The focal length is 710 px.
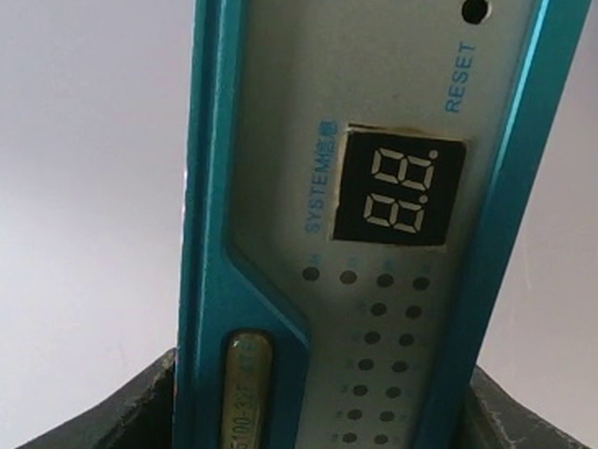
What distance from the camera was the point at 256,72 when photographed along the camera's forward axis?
78 millimetres

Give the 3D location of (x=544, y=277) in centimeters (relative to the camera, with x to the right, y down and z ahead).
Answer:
(19.4, 4.2, 53.9)

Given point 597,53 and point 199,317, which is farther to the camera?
point 597,53

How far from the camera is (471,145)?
82 millimetres

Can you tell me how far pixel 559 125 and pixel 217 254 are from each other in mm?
574

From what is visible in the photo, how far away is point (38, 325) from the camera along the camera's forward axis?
0.51m

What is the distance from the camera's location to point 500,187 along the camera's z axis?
84mm

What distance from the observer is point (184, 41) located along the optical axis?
62.3cm

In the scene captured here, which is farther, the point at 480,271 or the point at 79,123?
the point at 79,123

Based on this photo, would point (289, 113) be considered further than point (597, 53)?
No

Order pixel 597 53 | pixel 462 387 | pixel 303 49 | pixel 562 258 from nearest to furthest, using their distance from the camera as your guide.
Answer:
pixel 303 49 → pixel 462 387 → pixel 562 258 → pixel 597 53

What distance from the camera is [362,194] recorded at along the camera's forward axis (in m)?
0.09

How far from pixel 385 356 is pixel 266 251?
2.4 cm

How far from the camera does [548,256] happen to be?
547mm

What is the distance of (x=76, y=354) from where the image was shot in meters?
0.50

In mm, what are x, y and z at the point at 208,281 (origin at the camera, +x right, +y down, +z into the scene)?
(-11, 7, 88)

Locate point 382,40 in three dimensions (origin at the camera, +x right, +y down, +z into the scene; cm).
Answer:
(0.9, -2.0, 7.6)

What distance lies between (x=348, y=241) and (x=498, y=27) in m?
0.03

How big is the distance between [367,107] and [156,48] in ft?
1.87

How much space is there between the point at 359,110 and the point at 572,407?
1.580 ft

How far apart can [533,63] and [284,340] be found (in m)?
0.05

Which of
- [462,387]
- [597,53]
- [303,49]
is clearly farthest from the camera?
[597,53]

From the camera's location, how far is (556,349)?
0.51 metres
